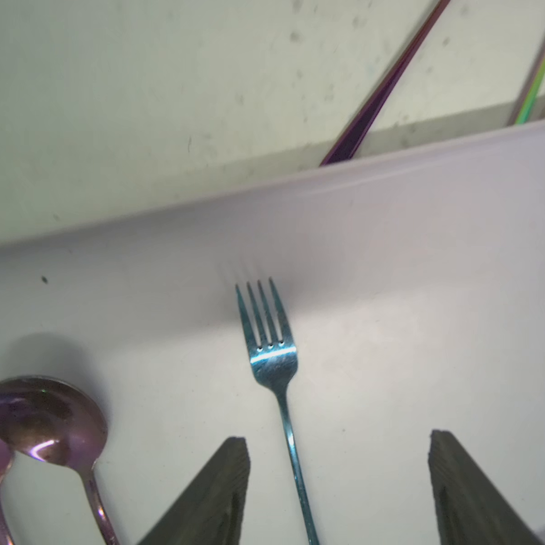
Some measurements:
(1) To crop the iridescent purple metal spoon seen at (37, 411) out of this picture while leaving the blue fork seen at (273, 354) in, which edge, right or left, should the crop come from?
Solution: left
(2) Which half of the photo should I crop off to keep the iridescent purple metal spoon seen at (37, 411), left or right?
Solution: right
